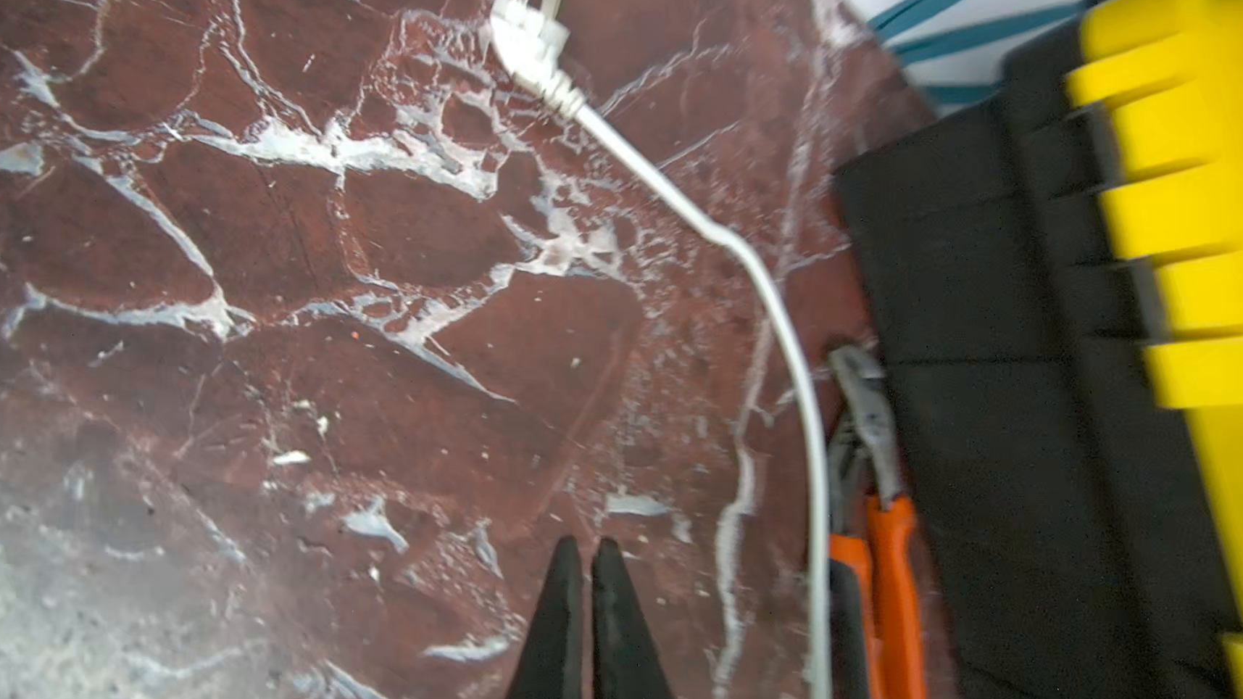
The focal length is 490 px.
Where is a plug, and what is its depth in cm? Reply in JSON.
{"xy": [530, 35], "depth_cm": 23.9}
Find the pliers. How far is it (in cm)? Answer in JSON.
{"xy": [878, 630], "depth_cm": 27.0}
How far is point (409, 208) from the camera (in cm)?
20.7
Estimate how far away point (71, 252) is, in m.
0.162
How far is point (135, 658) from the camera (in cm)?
15.6
